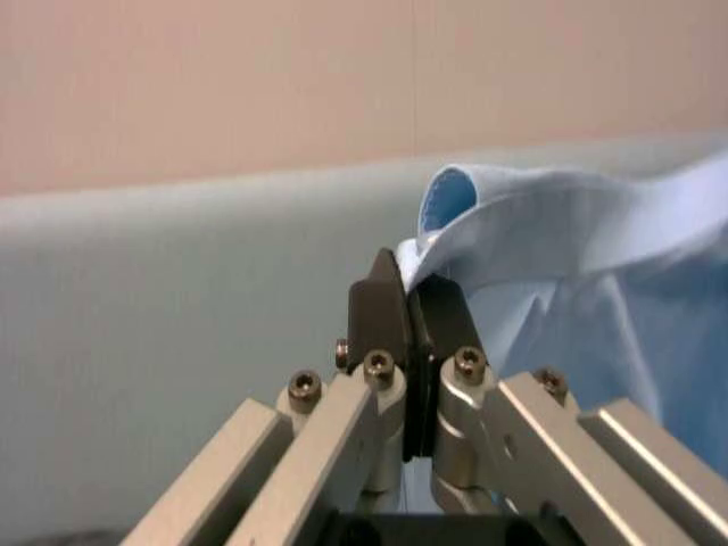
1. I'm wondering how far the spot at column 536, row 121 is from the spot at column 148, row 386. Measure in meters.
About 0.666 meters.
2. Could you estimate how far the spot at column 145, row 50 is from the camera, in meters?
About 0.531 meters.
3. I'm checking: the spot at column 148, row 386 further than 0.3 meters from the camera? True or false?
True.
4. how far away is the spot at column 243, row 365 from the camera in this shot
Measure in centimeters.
About 51.1 centimeters.
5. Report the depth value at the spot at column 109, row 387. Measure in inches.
About 19.7 inches.
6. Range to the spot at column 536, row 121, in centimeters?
About 60.7 centimeters.
